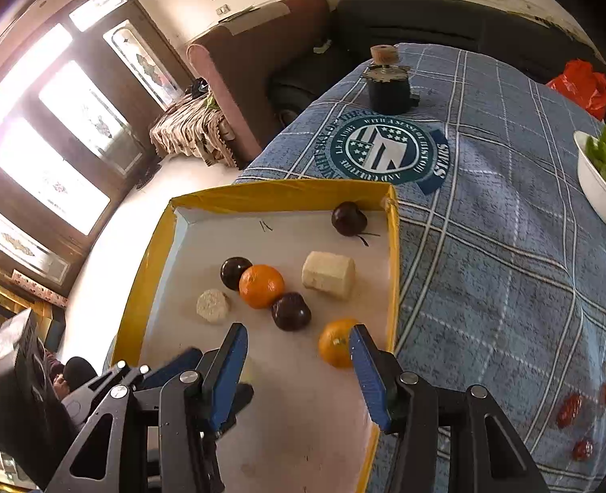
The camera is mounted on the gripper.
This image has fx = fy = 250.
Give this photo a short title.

Gripper over a fruit tray

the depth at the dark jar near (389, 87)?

From where the picture was taken, the dark jar near (389, 87) is about 25.0 cm away.

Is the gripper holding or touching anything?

The gripper's jaws are open and don't appear to be holding anything.

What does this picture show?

A black robotic gripper reaches over a yellow-edged white tray holding orange and dark round fruits and pale chunks, on a table with a blue plaid cloth in a room with a sofa and a glass-paned door.

